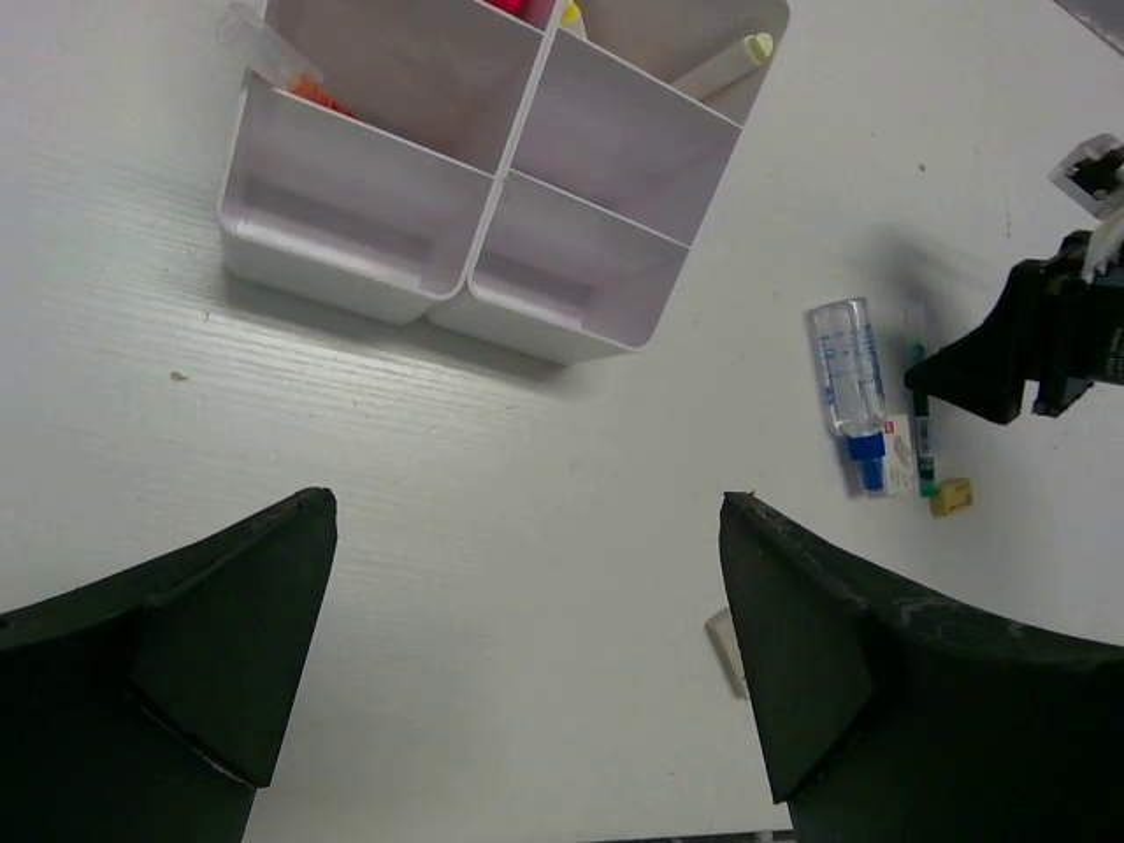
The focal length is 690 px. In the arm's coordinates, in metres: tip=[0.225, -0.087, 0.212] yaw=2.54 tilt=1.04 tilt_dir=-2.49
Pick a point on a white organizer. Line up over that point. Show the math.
White organizer: at (517, 188)
Going straight down, the gripper lands at: (343, 492)
Gap right in the image: about 0.050 m
Gap up in the image: about 0.124 m
Image right, in the arm's axes = (cos(yaw), sin(yaw)) = (cos(2.54), sin(2.54)) = (-0.824, 0.566)
Image up, in the arm's axes = (-sin(yaw), cos(yaw)) = (-0.566, -0.824)
Move = gap right * image right + gap up * image up = 0.050 * (-0.824, 0.566) + 0.124 * (-0.566, -0.824) = (-0.111, -0.074) m
New position = tip + move = (0.225, -0.087) + (-0.111, -0.074) = (0.114, -0.161) m
Length of the move = sqrt((-0.111)^2 + (-0.074)^2) = 0.133 m
Lined up before moving (within 0.02 m)? 0.133 >= 0.02, so no
